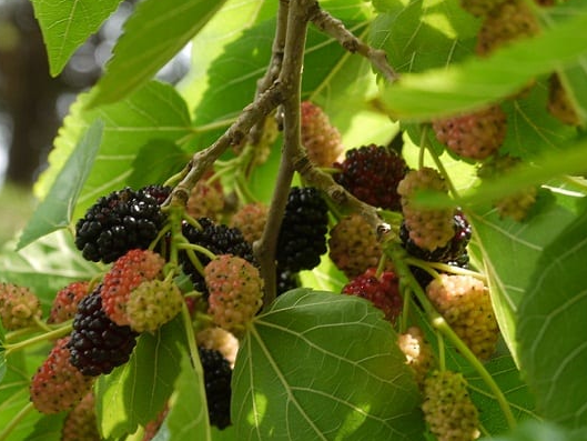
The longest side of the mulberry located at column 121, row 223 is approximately 2.4 centimeters.
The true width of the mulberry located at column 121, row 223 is 1.4 centimeters.
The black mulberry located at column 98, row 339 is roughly 1.5 centimeters across.
